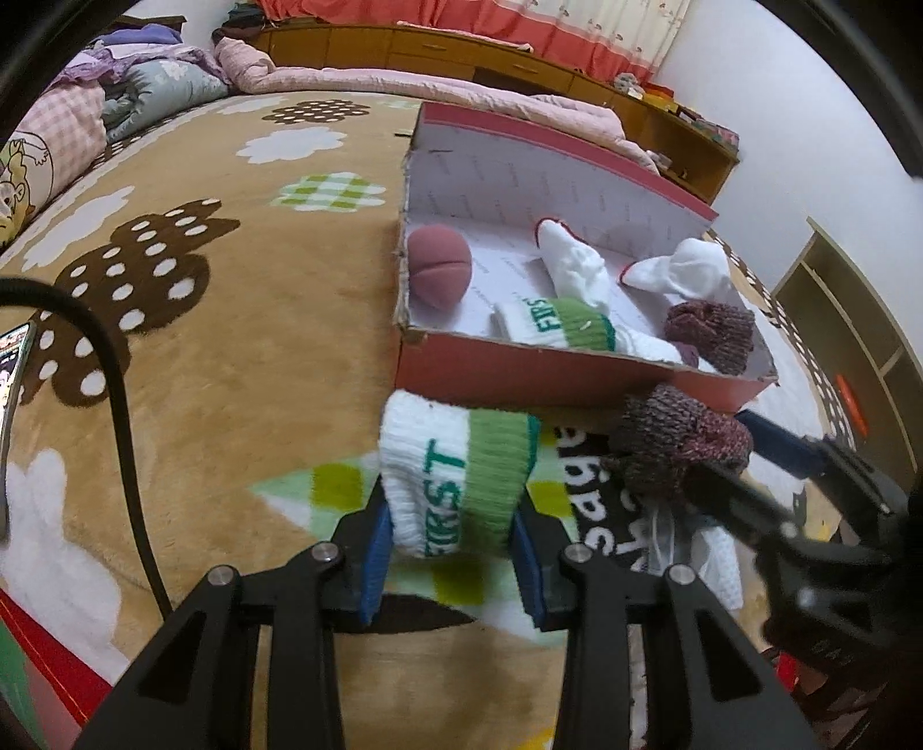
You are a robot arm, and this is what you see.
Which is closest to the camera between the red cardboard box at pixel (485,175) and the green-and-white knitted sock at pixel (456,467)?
The green-and-white knitted sock is closer.

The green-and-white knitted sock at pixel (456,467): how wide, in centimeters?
Looks like 4.2 centimeters.

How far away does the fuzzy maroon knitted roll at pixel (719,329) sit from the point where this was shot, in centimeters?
Roughly 18.2 centimeters.

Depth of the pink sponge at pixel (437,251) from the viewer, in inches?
It's roughly 6.7 inches from the lens.

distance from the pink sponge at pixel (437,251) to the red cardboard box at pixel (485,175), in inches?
approx 4.0 inches

